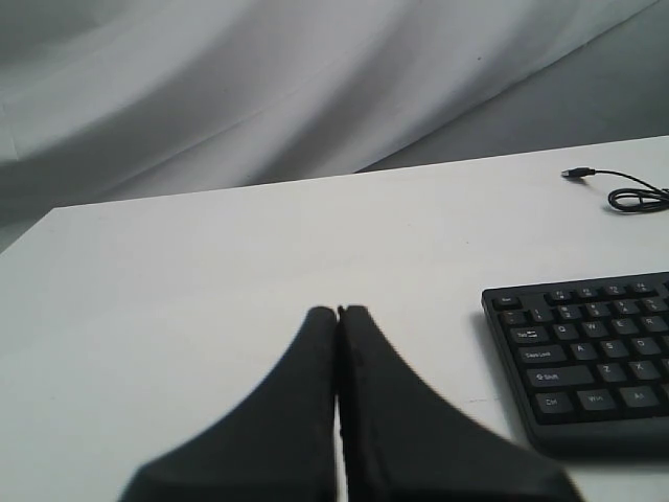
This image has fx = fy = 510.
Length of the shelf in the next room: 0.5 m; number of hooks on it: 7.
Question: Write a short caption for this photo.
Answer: Keyboard and cable on a white table

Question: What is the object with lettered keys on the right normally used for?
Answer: Typing on a computer

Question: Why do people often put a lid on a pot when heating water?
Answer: A lid keeps the heat in, so the water boils sooner.

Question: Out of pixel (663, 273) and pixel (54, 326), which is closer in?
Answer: pixel (663, 273)

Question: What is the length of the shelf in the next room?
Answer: 0.5 m

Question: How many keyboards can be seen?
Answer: There is one keyboard, partly in view.

